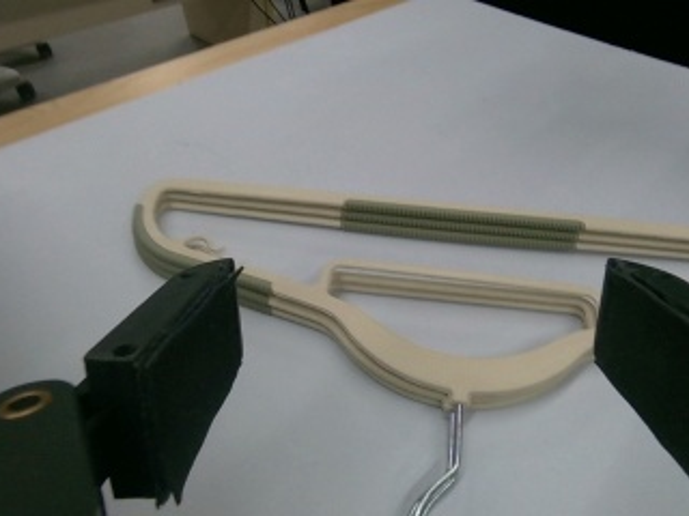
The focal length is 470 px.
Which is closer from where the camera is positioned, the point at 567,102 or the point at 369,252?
the point at 369,252

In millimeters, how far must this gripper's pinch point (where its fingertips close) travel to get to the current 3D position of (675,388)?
57

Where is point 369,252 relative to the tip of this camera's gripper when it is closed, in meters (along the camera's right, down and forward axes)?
(0.000, -0.011, 0.181)

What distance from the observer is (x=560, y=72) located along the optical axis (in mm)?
459

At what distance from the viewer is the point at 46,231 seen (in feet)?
1.029

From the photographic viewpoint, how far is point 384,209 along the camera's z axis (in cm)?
30.0

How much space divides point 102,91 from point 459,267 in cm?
40.7

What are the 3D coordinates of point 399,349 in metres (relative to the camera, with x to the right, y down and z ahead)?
(0.028, 0.045, 0.232)

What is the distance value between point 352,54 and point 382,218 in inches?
10.51

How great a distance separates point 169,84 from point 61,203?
20.7cm

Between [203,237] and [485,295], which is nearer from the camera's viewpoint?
[485,295]

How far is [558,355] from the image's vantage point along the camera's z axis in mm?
231

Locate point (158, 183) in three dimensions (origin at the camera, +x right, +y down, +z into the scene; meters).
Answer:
(-0.126, -0.051, 0.326)

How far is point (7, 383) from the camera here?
23.8 centimetres

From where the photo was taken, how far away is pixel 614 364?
86mm

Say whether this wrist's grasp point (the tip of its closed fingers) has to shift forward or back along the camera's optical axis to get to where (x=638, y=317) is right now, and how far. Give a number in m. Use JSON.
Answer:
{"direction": "back", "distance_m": 0.034}

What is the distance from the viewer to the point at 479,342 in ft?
0.804

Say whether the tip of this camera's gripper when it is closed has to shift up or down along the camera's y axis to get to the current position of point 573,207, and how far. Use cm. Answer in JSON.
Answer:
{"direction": "up", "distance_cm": 4.3}

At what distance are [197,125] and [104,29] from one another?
209.4 cm

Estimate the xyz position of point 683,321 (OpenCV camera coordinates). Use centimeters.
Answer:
(5.3, 1.0, 6.9)

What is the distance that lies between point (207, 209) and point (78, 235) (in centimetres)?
8.2

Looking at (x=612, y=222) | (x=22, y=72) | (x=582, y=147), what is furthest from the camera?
(x=22, y=72)

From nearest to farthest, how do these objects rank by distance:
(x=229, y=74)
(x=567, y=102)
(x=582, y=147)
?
(x=582, y=147)
(x=567, y=102)
(x=229, y=74)

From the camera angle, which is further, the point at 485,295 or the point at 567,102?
the point at 567,102

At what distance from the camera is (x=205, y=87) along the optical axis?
1.466 ft

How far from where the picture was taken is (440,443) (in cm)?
21.0

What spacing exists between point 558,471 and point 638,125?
32.5 centimetres
